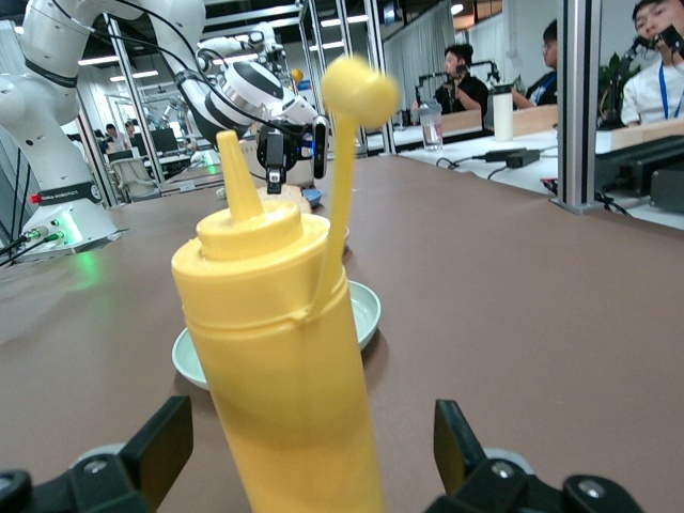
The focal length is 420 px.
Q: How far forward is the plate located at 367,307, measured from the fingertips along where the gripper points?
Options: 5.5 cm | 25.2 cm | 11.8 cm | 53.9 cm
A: 25.2 cm
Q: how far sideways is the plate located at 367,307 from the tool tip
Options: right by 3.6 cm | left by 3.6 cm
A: right by 3.6 cm
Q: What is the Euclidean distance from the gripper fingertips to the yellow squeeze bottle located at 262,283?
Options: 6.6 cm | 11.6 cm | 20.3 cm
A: 6.6 cm
